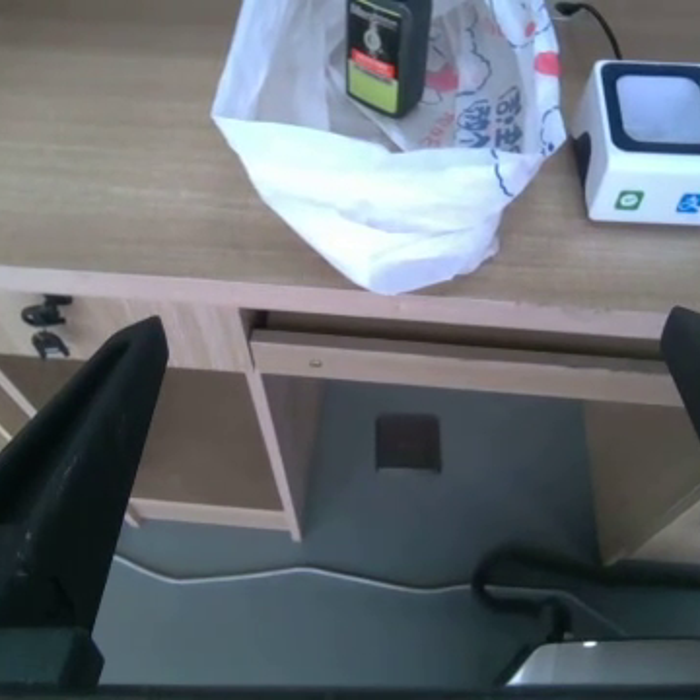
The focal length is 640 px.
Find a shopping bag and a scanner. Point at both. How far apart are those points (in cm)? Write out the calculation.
Shopping bag: pixel (382, 185), depth: about 38.8 cm
Scanner: pixel (665, 137), depth: about 43.8 cm
Gap across the image: about 20.4 cm
Depth gap = 43.8 - 38.8 = 5.0 cm
Distance = sqrt(gap across the image^2 + depth gap^2) = sqrt(20.4^2 + 5.0^2) = 21.0 cm
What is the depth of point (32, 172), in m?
0.49
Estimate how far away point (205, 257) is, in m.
0.44
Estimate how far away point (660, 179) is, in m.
0.44
